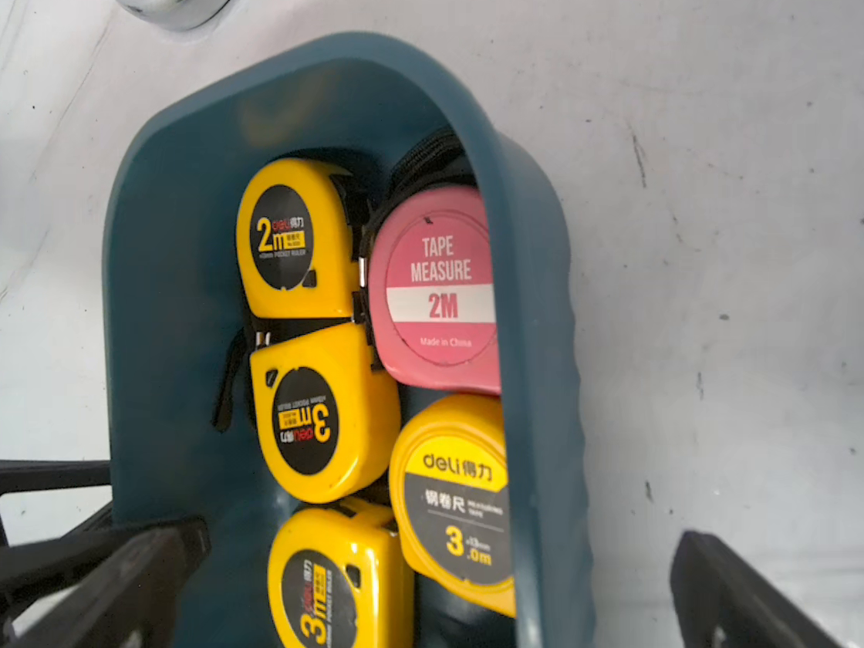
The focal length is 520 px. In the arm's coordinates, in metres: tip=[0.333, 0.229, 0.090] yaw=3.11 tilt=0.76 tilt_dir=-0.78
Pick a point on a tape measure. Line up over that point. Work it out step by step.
Tape measure: at (341, 585)
Going straight down, the gripper lands at: (521, 492)
Error right in the picture ~ -0.065 m
Error up in the picture ~ -0.044 m
Picture right, in the arm's axes = (cos(yaw), sin(yaw)) = (cos(3.11), sin(3.11)) = (-1.000, 0.032)
Picture up, in the arm's axes = (-sin(yaw), cos(yaw)) = (-0.032, -1.000)
Move = error right * picture right + error up * picture up = -0.065 * (-1.000, 0.032) + (-0.044) * (-0.032, -1.000) = (0.066, 0.042) m
Goal = tip + move = (0.333, 0.229) + (0.066, 0.042) = (0.399, 0.271) m
Length of the move = sqrt(0.066**2 + 0.042**2) = 0.078 m
Lined up before moving (within 0.02 m)? 0.078 >= 0.02, so no
